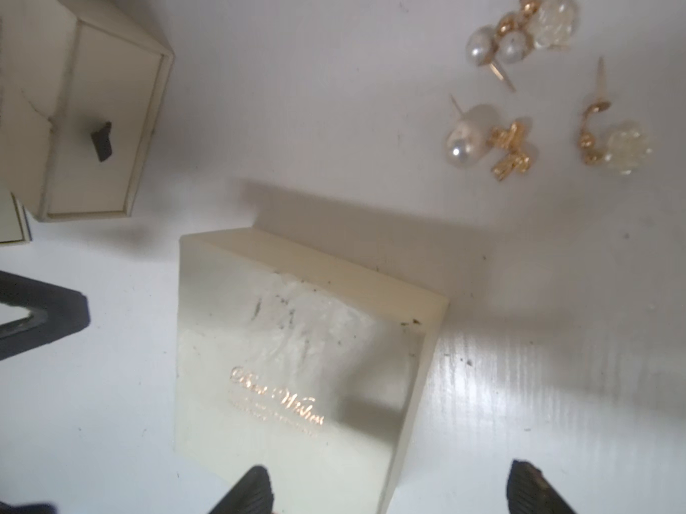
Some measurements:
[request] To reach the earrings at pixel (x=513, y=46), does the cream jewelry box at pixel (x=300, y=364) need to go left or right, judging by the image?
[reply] right
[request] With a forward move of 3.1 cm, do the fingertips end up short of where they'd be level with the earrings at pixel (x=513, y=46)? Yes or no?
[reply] yes
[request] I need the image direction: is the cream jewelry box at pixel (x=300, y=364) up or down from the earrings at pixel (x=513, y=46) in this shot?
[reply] down
